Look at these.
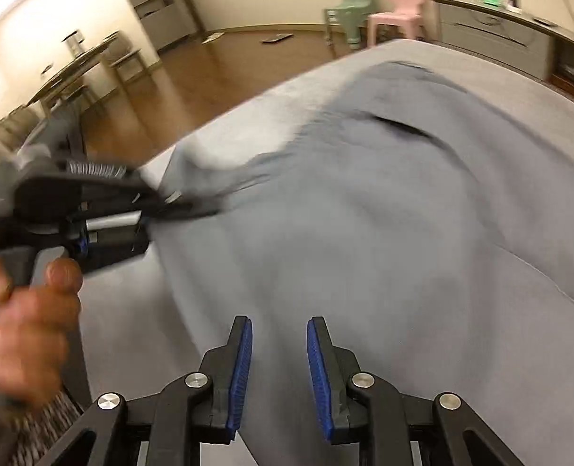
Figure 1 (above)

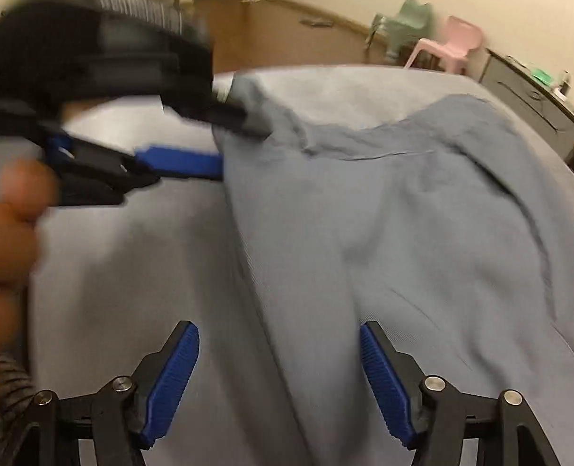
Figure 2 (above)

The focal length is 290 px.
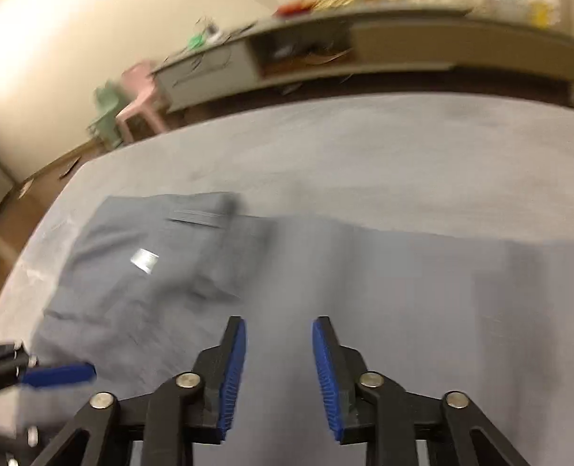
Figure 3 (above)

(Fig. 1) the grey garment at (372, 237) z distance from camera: 18.7 cm
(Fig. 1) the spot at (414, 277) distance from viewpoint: 16.3 cm
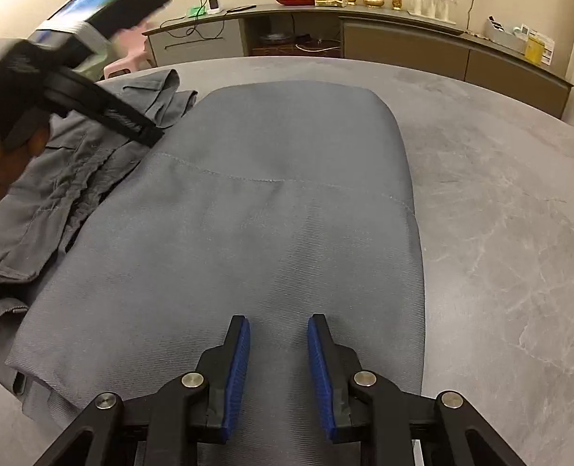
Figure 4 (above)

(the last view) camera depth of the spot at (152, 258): 12.0 cm
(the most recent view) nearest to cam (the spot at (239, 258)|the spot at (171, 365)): the spot at (171, 365)
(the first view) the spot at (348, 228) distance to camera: 19.5 cm
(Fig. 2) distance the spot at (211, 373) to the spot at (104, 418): 10.1 cm
